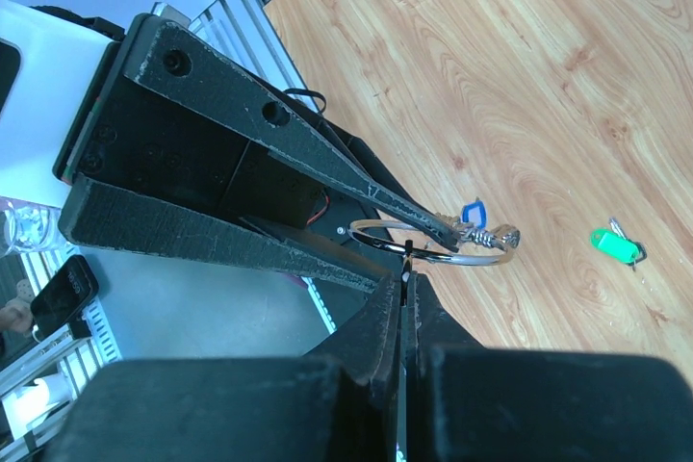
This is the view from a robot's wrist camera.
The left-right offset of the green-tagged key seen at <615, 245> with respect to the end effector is 8.9 in to the right.
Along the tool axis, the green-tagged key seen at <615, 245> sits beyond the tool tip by 7.0 in.
